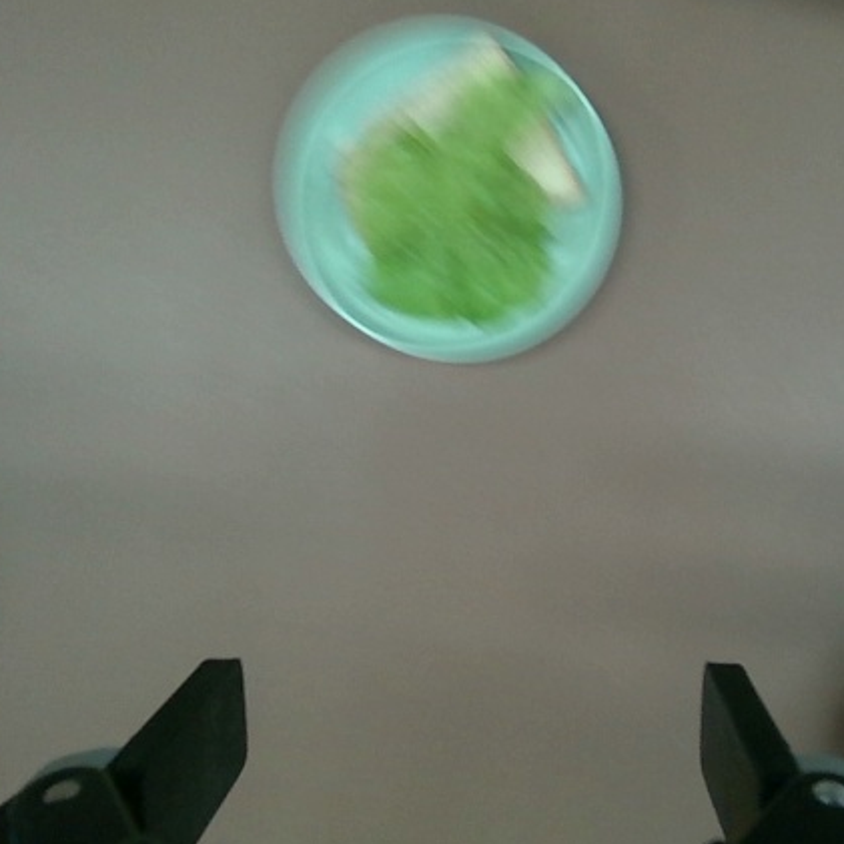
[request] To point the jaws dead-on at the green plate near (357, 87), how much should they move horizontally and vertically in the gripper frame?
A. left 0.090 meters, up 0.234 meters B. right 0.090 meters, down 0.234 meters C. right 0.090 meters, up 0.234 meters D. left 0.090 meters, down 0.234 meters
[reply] A
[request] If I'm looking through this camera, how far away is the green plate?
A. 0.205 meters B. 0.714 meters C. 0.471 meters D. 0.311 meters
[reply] C
